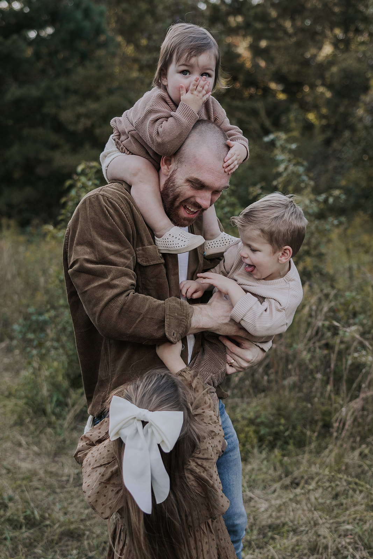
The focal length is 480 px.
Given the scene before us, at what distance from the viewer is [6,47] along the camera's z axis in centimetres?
1193

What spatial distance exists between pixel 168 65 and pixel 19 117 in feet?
41.0

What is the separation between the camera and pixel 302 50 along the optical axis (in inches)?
620

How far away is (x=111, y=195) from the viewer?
1684 millimetres

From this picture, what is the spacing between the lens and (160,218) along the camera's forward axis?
177 cm

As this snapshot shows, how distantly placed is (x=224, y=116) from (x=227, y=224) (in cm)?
207

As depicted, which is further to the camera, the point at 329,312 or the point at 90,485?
the point at 329,312

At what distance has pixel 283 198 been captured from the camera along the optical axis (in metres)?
1.91

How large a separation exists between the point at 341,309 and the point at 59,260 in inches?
133

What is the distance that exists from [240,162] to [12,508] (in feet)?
8.33

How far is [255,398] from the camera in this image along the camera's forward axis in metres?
3.83

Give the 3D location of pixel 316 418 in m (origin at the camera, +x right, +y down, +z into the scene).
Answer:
(0.97, 1.03, 3.56)

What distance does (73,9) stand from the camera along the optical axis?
41.2ft

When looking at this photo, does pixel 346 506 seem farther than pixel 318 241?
No

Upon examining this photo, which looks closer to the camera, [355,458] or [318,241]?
[355,458]

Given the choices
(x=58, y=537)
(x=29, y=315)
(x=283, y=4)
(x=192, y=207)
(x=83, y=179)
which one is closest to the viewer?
(x=192, y=207)

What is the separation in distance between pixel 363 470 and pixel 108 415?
2.17m

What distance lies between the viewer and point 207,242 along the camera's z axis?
2100 millimetres

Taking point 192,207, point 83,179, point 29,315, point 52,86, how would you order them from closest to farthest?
point 192,207 < point 83,179 < point 29,315 < point 52,86

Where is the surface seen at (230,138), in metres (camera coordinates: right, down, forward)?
(0.18, -0.59, 1.99)

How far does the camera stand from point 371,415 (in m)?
3.33

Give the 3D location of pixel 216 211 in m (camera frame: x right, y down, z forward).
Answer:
(0.25, -0.56, 3.95)

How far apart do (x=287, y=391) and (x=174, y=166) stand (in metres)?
2.45
